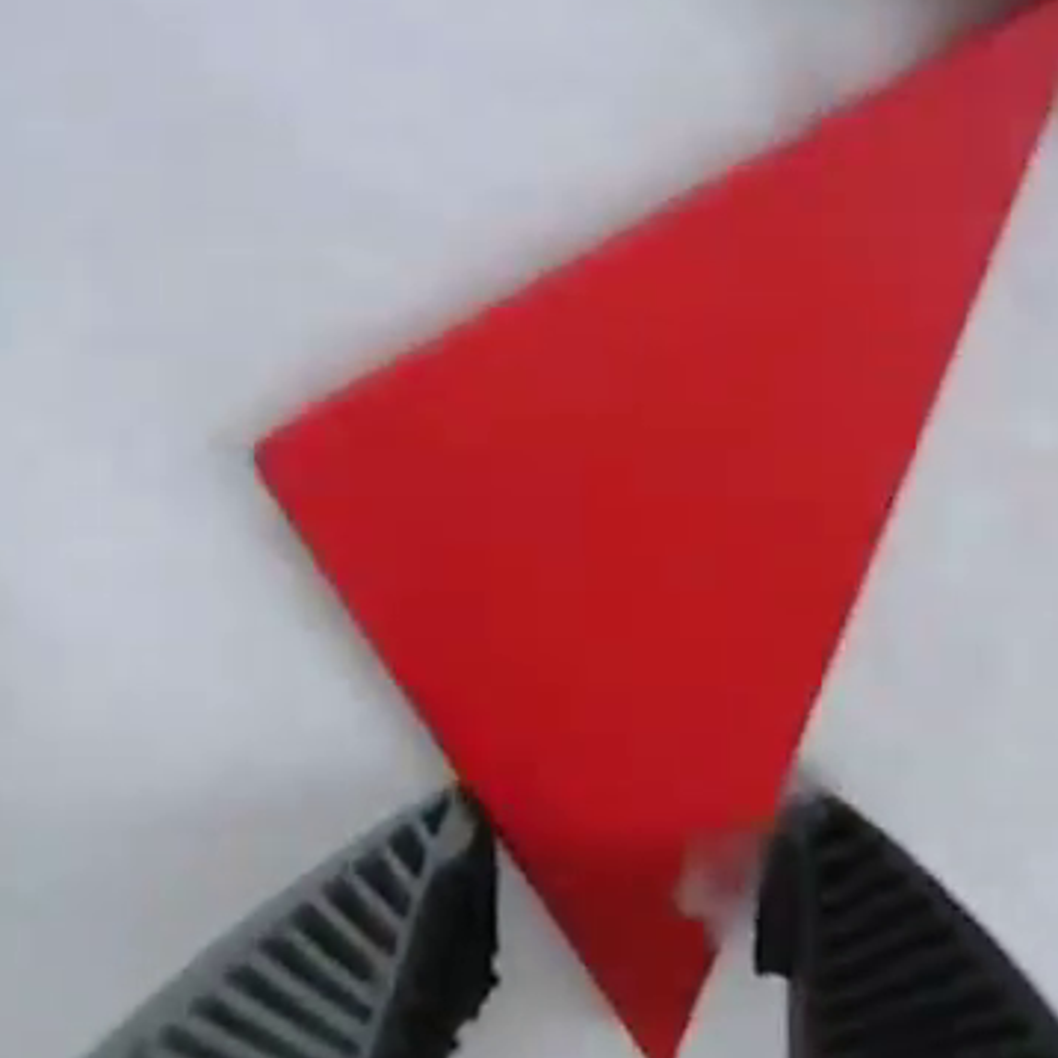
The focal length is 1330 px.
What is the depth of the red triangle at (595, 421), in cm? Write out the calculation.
Physical size: about 4.2 cm
Edge pixels: (418, 352), (880, 534)
Size in pixels = sqrt((880 - 418)^2 + (534 - 352)^2) = 497 px
Distance from the camera = focal length * physical size / size in pixels = 1330 * 4.2 / 497 = 11.2 cm
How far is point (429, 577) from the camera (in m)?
0.115
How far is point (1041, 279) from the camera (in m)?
0.106
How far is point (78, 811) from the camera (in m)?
0.126
